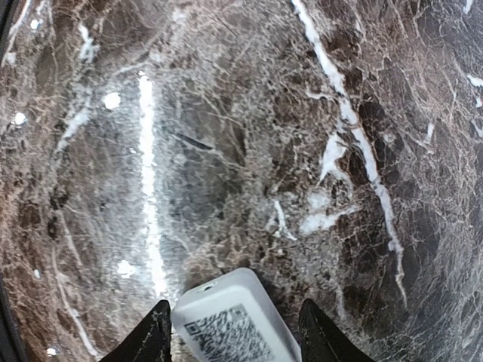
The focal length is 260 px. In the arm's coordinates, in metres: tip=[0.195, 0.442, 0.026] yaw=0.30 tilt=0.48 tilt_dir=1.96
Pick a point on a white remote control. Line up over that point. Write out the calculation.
White remote control: pixel (227, 320)
Going straight down, the gripper lands at: (235, 312)
Gap right in the picture ≈ -0.003 m
Gap up in the picture ≈ 0.002 m
Picture right, in the arm's axes = (cos(yaw), sin(yaw)) = (cos(0.30), sin(0.30)) = (0.955, 0.296)
Picture up, in the arm's axes = (-sin(yaw), cos(yaw)) = (-0.296, 0.955)
Move = gap right × picture right + gap up × picture up = -0.003 × (0.955, 0.296) + 0.002 × (-0.296, 0.955) = (-0.003, 0.001) m
Target = tip + move = (0.195, 0.442) + (-0.003, 0.001) = (0.192, 0.443) m
Distance to move = √((-0.003)² + 0.001²) = 0.003 m
Already lined up (within 0.02 m)? 0.003 < 0.02, so yes
